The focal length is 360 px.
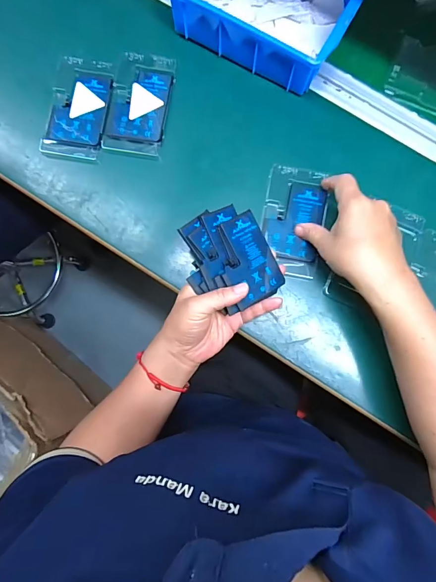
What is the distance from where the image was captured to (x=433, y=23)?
1.464 ft

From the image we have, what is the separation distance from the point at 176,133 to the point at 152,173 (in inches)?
2.30

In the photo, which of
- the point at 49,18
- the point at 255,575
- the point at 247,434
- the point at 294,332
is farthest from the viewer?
the point at 49,18

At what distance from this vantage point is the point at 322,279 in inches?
16.40

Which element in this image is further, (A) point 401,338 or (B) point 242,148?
(B) point 242,148

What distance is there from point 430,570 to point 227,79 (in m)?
0.503

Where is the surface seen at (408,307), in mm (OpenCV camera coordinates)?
(171, 14, 322)

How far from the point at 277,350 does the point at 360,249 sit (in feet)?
0.491

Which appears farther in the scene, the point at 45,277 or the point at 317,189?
the point at 45,277

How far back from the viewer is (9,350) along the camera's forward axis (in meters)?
0.779

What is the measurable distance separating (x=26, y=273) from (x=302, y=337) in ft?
3.079

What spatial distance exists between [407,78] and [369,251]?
0.265 meters

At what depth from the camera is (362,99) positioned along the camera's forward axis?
44.6 cm

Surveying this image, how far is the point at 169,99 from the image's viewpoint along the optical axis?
0.445 metres

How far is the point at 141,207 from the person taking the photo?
435 millimetres

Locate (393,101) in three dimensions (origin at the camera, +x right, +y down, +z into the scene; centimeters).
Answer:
(21.6, -23.4, 44.3)

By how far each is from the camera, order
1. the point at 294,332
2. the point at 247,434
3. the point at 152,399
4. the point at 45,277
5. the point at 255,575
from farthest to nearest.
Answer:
1. the point at 45,277
2. the point at 294,332
3. the point at 152,399
4. the point at 247,434
5. the point at 255,575

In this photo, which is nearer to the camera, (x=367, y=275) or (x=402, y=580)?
(x=402, y=580)

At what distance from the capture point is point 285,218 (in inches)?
16.79

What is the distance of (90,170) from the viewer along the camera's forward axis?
1.434 ft

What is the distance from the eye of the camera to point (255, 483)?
25.6cm

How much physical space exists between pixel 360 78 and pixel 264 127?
13.5 centimetres

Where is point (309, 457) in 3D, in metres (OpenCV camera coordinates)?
(0.078, 0.142, 0.306)
